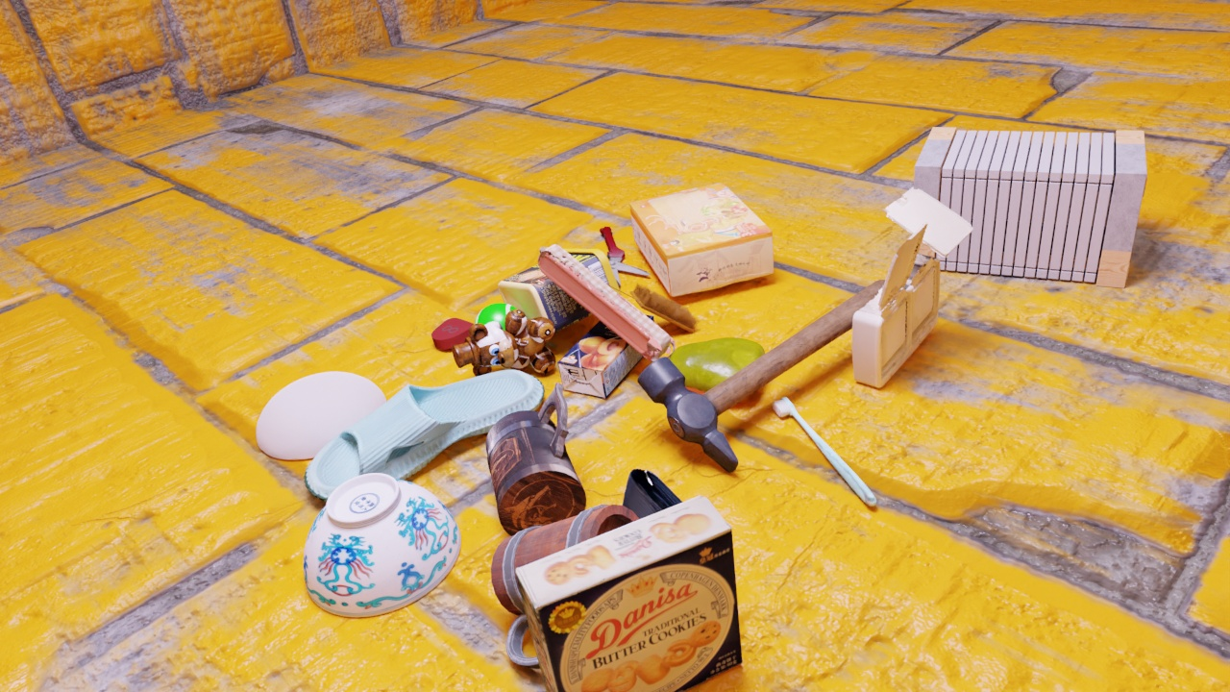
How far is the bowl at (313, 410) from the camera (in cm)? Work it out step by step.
Opposite edges: (262, 451), (360, 375)
True span across the line of sight: about 14.3 cm
Span in the image = sqrt((360 - 262)^2 + (451 - 375)^2) = 124 px
Focal length: about 880 px
Depth = focal length * true span / span in the image = 880 * 14.3 / 124 = 101.5 cm
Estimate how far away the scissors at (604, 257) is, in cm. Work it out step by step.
Opposite edges: (603, 227), (645, 278)
True span across the line of sight: about 9.7 cm
Span in the image = sqrt((645 - 603)^2 + (278 - 227)^2) = 66 px
Depth = focal length * true span / span in the image = 880 * 9.7 / 66 = 129.3 cm
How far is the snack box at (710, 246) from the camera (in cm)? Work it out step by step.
Opposite edges: (641, 253), (766, 225)
True span across the line of sight: about 17.5 cm
Span in the image = sqrt((766 - 641)^2 + (253 - 225)^2) = 128 px
Depth = focal length * true span / span in the image = 880 * 17.5 / 128 = 120.3 cm
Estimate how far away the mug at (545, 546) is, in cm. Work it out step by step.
Opposite edges: (621, 505), (514, 664)
True span across the line of sight: about 15.0 cm
Span in the image = sqrt((621 - 514)^2 + (664 - 505)^2) = 192 px
Depth = focal length * true span / span in the image = 880 * 15.0 / 192 = 68.8 cm
